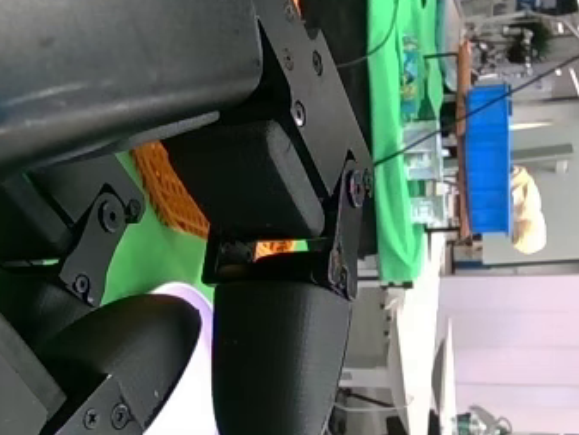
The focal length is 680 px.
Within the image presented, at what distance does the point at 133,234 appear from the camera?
443 mm

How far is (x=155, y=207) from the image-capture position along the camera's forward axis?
0.465 metres

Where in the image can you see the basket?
[167, 181]

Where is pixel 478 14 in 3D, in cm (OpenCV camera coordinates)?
(162.8, -173.7, 600.6)

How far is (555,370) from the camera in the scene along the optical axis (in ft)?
14.630

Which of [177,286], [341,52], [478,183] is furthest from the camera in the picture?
[478,183]

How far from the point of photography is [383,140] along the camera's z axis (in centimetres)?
106.3

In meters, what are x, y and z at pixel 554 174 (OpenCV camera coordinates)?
(0.614, -0.098, 1.588)

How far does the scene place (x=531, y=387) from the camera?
15.001ft

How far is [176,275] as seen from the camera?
0.496m

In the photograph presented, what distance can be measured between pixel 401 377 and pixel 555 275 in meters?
3.113

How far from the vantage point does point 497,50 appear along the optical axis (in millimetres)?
6062

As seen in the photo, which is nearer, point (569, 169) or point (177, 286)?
point (177, 286)

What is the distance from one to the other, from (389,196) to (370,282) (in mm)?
197

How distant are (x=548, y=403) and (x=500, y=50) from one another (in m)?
3.099

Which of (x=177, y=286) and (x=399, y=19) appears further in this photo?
(x=399, y=19)

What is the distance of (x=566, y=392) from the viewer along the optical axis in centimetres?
451.8

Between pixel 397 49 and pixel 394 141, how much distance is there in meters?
0.138
